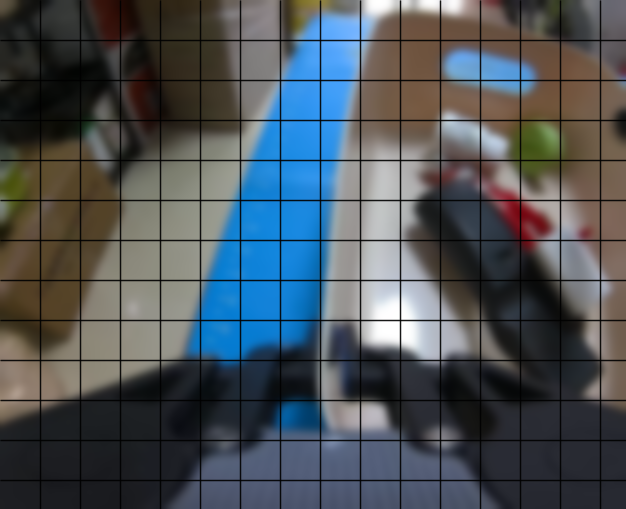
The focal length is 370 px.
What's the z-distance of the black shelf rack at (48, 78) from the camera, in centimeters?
62.2 centimetres.

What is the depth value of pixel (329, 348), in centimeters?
10.4 centimetres.

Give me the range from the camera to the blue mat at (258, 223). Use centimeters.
27.2 centimetres.

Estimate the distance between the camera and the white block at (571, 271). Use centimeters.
17.3 centimetres.

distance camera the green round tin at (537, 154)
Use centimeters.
26.5 centimetres.

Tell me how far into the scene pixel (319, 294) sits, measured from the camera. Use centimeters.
24.2 centimetres.

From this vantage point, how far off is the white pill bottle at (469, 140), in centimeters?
26.7 centimetres.

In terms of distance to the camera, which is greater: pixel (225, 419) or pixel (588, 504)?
Pixel (225, 419).

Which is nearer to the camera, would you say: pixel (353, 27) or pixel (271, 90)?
Pixel (353, 27).

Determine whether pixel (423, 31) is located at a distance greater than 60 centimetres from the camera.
No.

